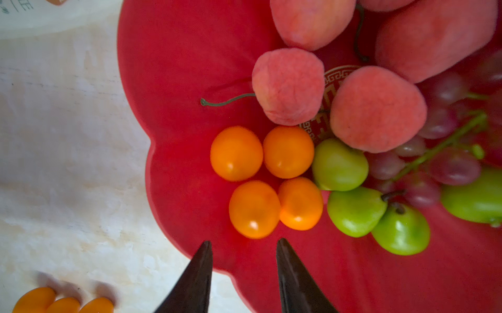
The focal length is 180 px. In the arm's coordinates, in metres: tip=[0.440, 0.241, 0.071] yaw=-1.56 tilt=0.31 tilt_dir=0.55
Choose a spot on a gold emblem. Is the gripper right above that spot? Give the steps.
Gold emblem: pixel (329, 86)
Going straight down, the gripper lands at: (246, 234)
Error right in the picture ≈ 0.051 m
Error up in the picture ≈ 0.083 m
Picture right, in the arm's axes = (cos(yaw), sin(yaw)) = (cos(-1.56), sin(-1.56)) = (0.011, -1.000)
Picture up, in the arm's axes = (-sin(yaw), cos(yaw)) = (1.000, 0.011)
Move = error right · picture right + error up · picture up = 0.051 · (0.011, -1.000) + 0.083 · (1.000, 0.011) = (0.084, -0.050) m
New position = tip + move = (0.440, 0.241) + (0.084, -0.050) = (0.524, 0.191) m
Length of the move = √(0.084² + (-0.050)²) = 0.098 m
Lined up (within 0.02 m)? 0.098 ≥ 0.02, so no
